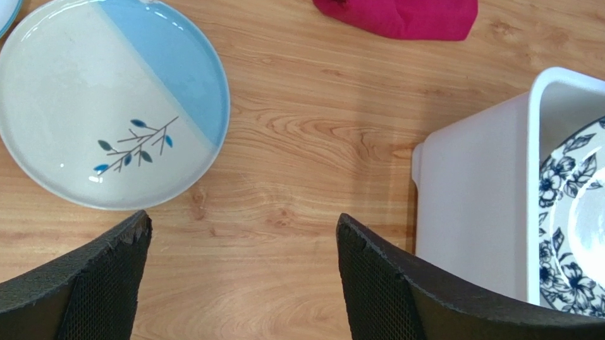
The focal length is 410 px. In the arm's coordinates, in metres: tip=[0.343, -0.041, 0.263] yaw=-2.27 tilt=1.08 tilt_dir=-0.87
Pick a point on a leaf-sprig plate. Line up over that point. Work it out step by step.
Leaf-sprig plate: pixel (109, 96)
Spot straight below the gripper: (159, 235)
Offset right in the picture ≈ -0.053 m
Offset up in the picture ≈ 0.127 m
Picture right, in the arm's axes = (cos(yaw), sin(yaw)) = (cos(-2.27), sin(-2.27)) = (-0.644, -0.765)
Picture up, in the arm's axes = (-sin(yaw), cos(yaw)) = (0.765, -0.644)
Move = offset right · picture right + offset up · picture up = -0.053 · (-0.644, -0.765) + 0.127 · (0.765, -0.644) = (0.131, -0.041) m
Target = tip + move = (0.343, -0.041) + (0.131, -0.041) = (0.474, -0.082) m
Length of the move = √(0.131² + (-0.041)²) = 0.137 m
Lined up to begin with (within 0.02 m)? 0.137 ≥ 0.02, so no
